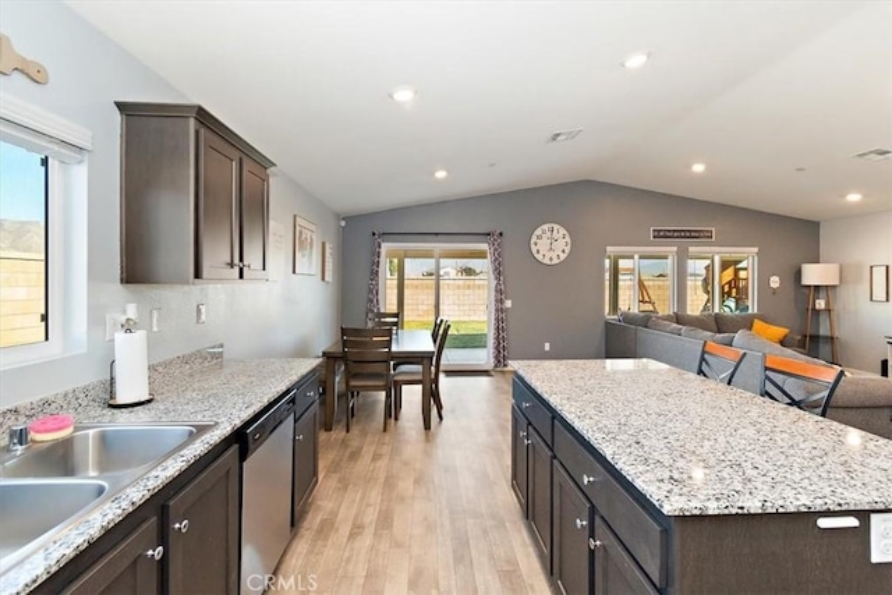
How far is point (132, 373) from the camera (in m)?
1.877
